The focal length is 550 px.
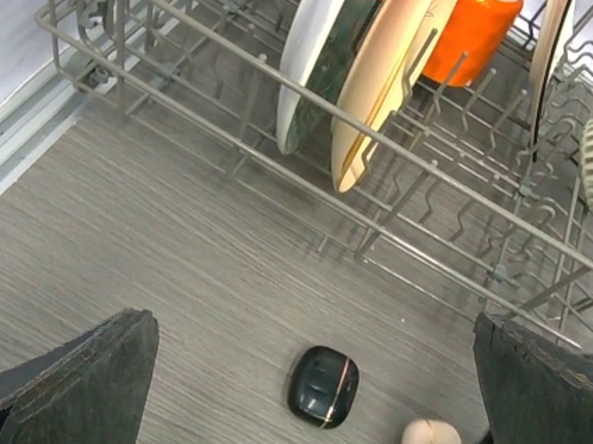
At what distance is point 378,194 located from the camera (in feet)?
1.548

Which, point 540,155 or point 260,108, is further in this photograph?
point 540,155

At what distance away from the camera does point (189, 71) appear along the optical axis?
1.479 feet

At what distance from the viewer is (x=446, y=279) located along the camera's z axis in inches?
17.96

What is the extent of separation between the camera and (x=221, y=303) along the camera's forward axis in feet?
1.268

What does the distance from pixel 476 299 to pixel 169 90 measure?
0.307 metres

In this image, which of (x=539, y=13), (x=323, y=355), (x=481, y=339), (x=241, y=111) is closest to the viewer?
(x=481, y=339)

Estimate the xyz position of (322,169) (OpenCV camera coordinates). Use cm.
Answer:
(2.1, -4.1, 43.3)

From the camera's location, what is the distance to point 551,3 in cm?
40.8

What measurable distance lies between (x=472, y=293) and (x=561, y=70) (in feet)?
1.023

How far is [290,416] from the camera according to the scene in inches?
14.31

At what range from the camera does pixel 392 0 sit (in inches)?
11.96

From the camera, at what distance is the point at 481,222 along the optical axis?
0.494 m

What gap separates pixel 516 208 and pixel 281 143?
0.254 meters

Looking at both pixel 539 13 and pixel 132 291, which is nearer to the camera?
pixel 132 291

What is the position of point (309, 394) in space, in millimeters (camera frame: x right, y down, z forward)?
(9, 113, 353)

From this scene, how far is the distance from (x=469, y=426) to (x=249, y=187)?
244 millimetres

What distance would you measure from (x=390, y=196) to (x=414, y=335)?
0.124m

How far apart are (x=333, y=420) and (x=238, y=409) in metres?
0.063

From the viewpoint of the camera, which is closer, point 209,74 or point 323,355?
point 323,355

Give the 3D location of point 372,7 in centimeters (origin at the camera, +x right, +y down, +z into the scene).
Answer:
(6.2, -17.3, 45.1)

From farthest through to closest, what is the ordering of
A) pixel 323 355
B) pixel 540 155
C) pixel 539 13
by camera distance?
pixel 539 13 → pixel 540 155 → pixel 323 355

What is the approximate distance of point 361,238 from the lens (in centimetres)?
44.2
